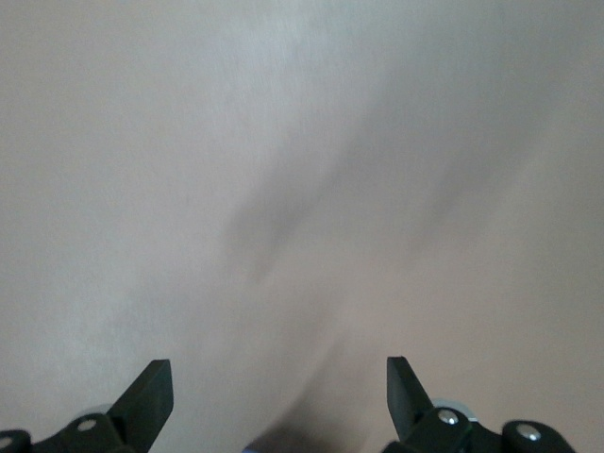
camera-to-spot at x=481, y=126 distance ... 24.5 cm
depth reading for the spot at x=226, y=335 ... 23.4 cm
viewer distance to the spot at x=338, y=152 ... 23.4 cm
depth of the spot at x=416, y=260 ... 24.8 cm
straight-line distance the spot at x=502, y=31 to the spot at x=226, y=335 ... 27.0 cm
